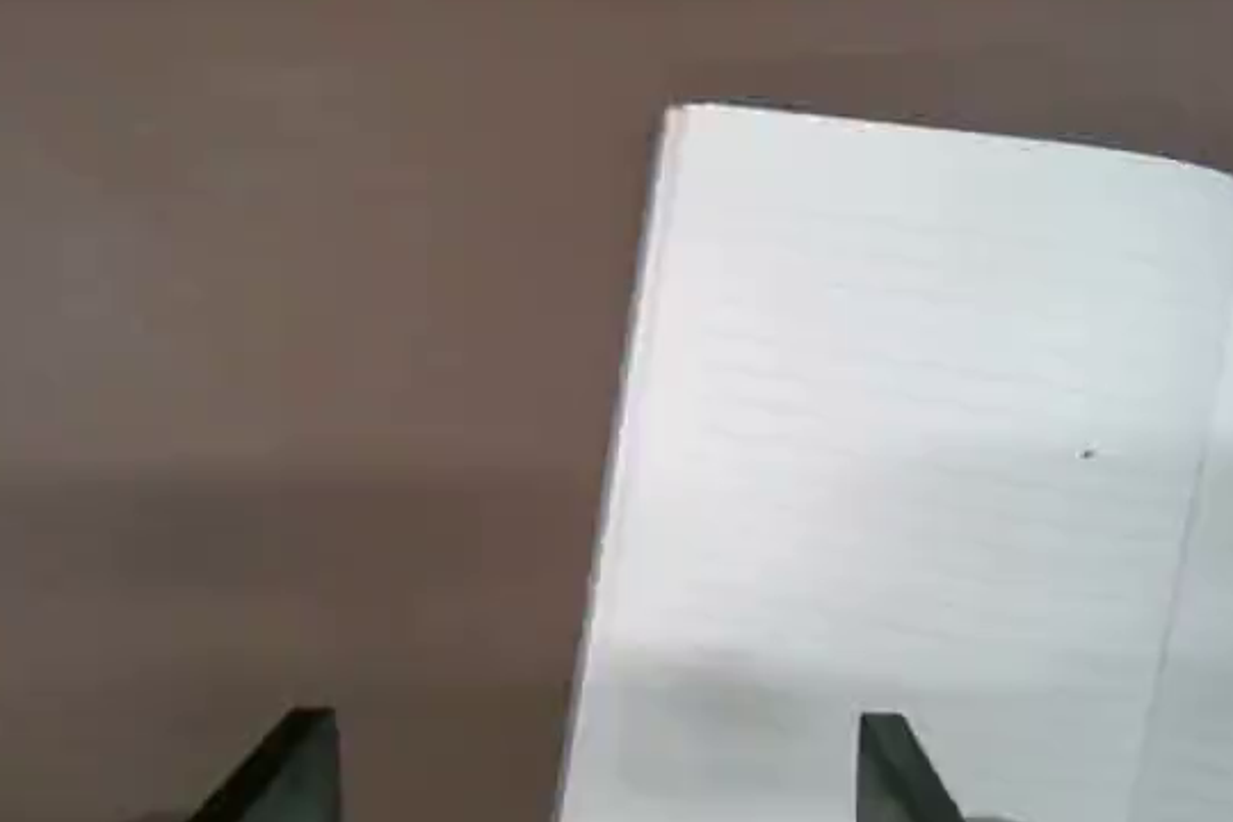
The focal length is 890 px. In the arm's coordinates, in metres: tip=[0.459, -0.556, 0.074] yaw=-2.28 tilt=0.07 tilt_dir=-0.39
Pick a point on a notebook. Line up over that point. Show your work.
Notebook: pixel (994, 457)
Spot straight below the gripper: (630, 614)
Offset right in the image ~ 0.091 m
Offset up in the image ~ 0.041 m
Image right, in the arm's axes = (cos(yaw), sin(yaw)) = (cos(-2.28), sin(-2.28)) = (-0.651, -0.759)
Image up, in the arm's axes = (-sin(yaw), cos(yaw)) = (0.759, -0.651)
Move = offset right * image right + offset up * image up = 0.091 * (-0.651, -0.759) + 0.041 * (0.759, -0.651) = (-0.028, -0.096) m
Target = tip + move = (0.459, -0.556) + (-0.028, -0.096) = (0.431, -0.652) m
Distance to move = sqrt((-0.028)**2 + (-0.096)**2) = 0.100 m
Lined up before moving (within 0.02 m)? 0.100 >= 0.02, so no
